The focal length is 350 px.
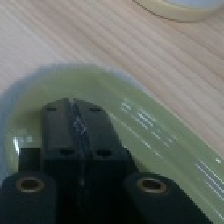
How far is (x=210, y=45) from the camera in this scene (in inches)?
8.39

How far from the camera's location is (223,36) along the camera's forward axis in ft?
0.722

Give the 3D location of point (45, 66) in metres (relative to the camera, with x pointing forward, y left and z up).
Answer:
(0.175, 0.033, 0.023)

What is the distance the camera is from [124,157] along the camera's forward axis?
8.4 cm

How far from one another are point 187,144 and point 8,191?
112 mm

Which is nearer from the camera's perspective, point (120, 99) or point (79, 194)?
point (79, 194)

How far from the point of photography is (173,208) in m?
0.070

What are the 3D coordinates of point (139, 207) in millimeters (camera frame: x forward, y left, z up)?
(69, -5, -18)

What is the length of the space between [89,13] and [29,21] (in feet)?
0.115

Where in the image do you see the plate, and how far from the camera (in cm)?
[184, 163], 15.6 cm

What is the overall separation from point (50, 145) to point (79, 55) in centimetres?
10.5

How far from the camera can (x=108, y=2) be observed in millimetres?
209

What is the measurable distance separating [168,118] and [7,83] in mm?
79

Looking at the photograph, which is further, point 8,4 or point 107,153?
point 8,4

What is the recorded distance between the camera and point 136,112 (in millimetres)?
168

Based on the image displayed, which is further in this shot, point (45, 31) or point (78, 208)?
point (45, 31)

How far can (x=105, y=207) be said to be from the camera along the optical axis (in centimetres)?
8.2

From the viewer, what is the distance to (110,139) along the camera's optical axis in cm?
9.1
